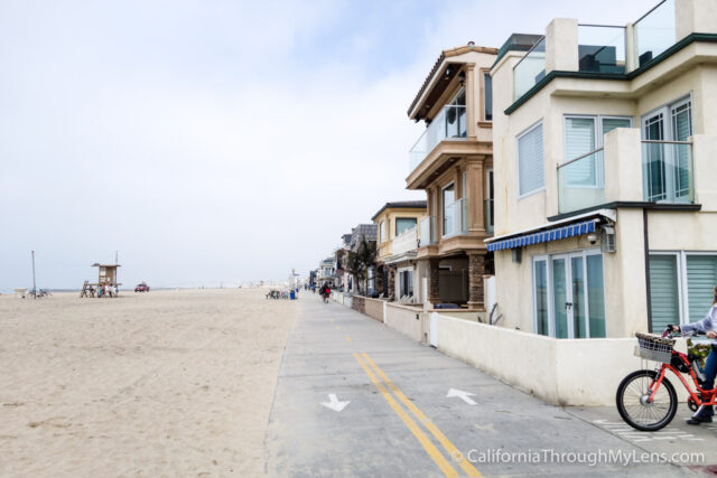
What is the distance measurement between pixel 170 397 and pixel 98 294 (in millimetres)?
57198

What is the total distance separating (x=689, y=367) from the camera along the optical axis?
623 centimetres

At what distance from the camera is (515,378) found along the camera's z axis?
345 inches

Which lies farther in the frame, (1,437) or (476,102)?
(476,102)

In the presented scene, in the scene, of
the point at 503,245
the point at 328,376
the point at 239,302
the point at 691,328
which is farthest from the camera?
the point at 239,302

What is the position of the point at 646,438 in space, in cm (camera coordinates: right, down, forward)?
(338, 234, 591)

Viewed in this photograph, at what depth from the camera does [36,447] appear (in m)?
6.01

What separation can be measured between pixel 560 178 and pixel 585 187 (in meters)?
0.71

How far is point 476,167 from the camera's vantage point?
17688mm

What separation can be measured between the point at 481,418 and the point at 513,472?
6.53ft

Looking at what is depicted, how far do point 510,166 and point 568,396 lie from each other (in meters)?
7.17

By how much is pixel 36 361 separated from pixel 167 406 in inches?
263

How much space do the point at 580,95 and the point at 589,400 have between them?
6.71 meters

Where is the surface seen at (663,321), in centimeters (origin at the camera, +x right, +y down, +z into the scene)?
(516, 140, 852)

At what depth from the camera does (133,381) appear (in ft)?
32.8

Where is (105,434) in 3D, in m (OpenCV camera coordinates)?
(-3.24, 2.52, 6.48)

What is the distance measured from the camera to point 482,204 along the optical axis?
57.5 ft

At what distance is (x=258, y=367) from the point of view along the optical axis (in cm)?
1157

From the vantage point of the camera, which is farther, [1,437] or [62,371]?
[62,371]

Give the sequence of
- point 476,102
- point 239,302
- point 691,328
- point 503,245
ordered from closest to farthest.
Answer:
point 691,328 < point 503,245 < point 476,102 < point 239,302

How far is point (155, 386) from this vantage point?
9469mm

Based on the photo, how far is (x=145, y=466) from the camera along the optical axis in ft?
17.4

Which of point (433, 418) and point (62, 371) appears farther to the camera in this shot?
point (62, 371)
